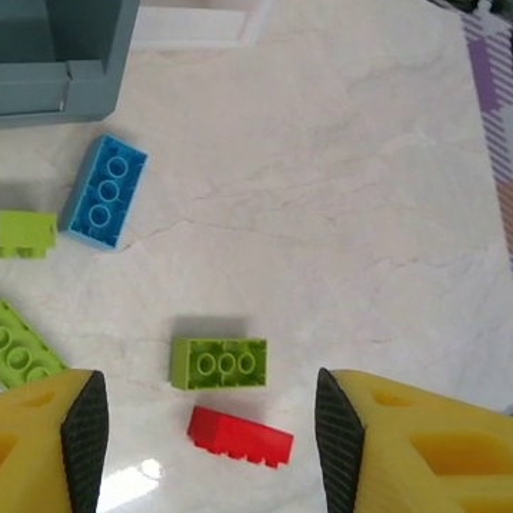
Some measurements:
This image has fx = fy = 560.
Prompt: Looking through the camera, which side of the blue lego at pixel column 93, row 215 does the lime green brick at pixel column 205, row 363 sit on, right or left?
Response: Right

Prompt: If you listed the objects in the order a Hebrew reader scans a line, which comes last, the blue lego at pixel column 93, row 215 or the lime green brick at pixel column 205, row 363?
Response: The blue lego

